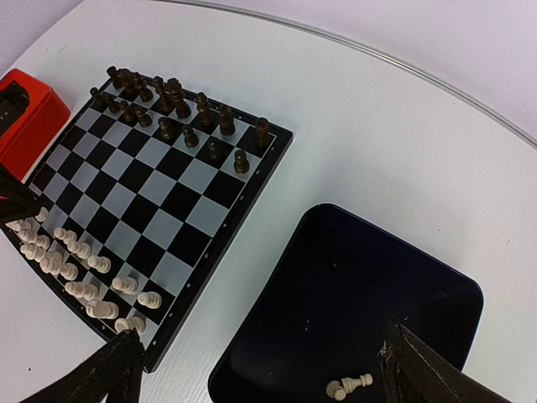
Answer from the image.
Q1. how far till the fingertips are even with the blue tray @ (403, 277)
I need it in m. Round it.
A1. About 0.13 meters.

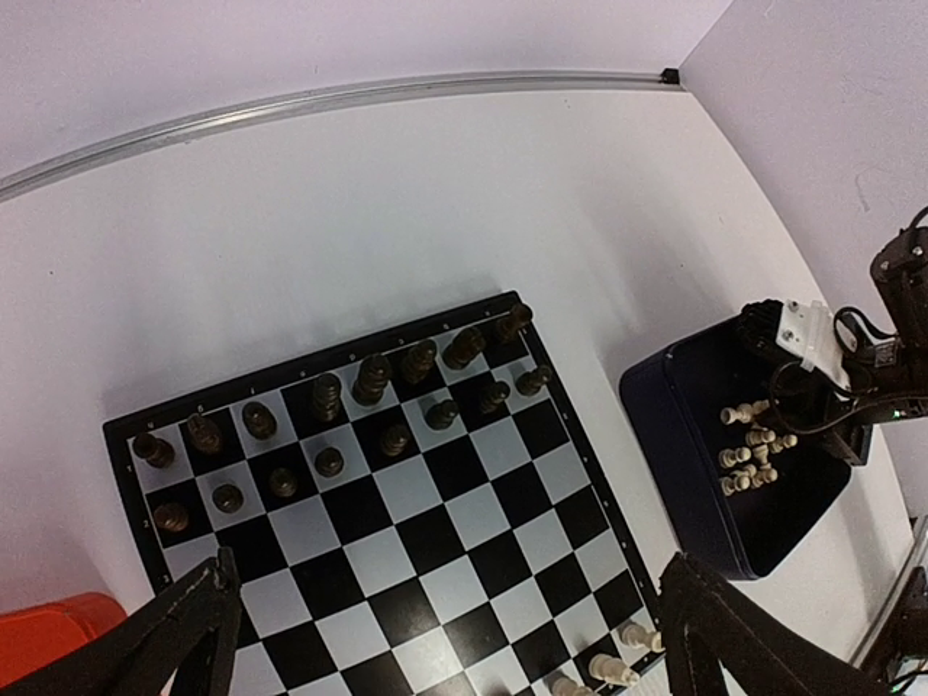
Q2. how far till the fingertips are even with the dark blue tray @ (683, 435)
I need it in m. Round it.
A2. About 0.19 meters.

